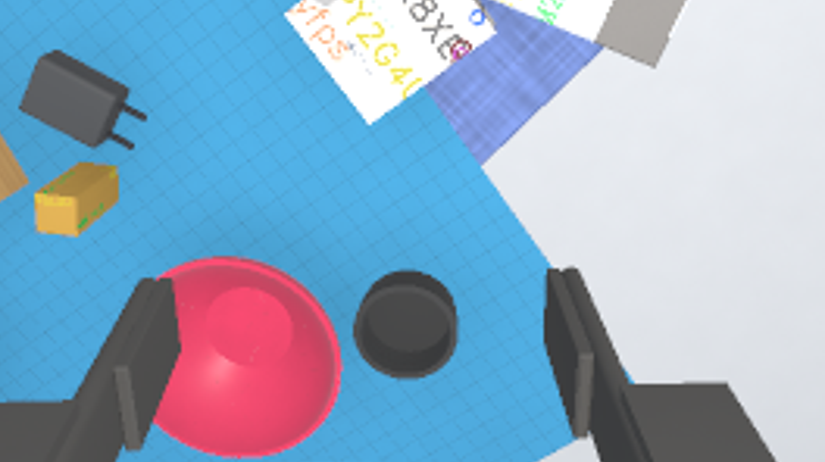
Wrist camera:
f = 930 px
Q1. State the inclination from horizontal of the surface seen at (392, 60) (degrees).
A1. 0 degrees.

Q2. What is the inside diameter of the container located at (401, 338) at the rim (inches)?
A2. 2 inches.

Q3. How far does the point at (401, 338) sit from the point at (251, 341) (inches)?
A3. 4 inches.

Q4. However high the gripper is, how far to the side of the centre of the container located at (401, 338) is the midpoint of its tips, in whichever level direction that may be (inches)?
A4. 7 inches.

